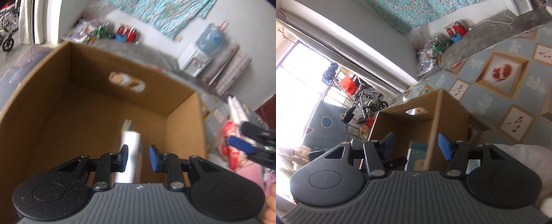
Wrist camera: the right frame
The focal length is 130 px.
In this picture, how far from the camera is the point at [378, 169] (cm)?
I'd say 6.2 centimeters.
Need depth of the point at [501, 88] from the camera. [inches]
Its depth is about 11.6 inches.
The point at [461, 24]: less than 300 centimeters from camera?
yes
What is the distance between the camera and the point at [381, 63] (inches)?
About 57.0 inches from the camera.
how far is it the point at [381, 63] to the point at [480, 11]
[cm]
I'd say 132.9 centimeters.
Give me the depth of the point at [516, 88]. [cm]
25.8 centimeters from the camera.
